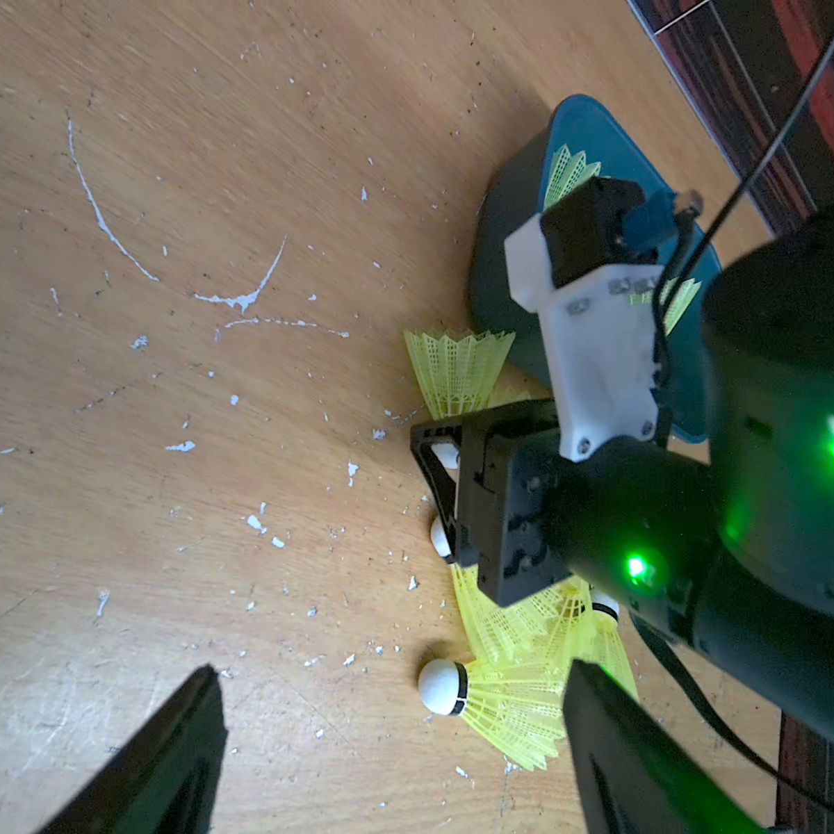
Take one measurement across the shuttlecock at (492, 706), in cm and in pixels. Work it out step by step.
Actual size ≈ 4.9 cm
Endpoints: (477, 731), (519, 663)
Size in the image = √((519 - 477)² + (731 - 663)²) = 80 px
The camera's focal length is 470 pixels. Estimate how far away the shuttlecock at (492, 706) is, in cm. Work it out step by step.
Distance from the camera = focal length × actual size / size in the image = 470 × 4.9 / 80 = 28.8 cm
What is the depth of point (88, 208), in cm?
19.7
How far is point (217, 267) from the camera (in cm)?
22.6
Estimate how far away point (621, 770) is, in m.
0.067
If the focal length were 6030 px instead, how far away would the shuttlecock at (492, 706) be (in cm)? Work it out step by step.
Distance from the camera = focal length × actual size / size in the image = 6030 × 4.9 / 80 = 369.3 cm
